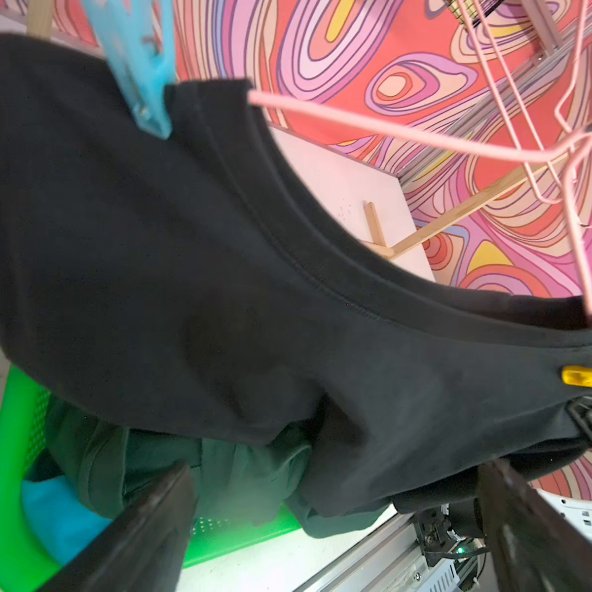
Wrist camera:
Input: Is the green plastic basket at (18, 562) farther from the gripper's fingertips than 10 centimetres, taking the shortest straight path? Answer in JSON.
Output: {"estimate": true}
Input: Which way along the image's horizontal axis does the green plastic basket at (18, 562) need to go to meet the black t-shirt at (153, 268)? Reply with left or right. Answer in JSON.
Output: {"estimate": "right"}
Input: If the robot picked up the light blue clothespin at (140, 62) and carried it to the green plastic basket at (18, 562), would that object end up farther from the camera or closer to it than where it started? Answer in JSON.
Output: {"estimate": "farther"}
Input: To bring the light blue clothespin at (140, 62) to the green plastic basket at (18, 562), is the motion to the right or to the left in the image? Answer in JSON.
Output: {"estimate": "left"}
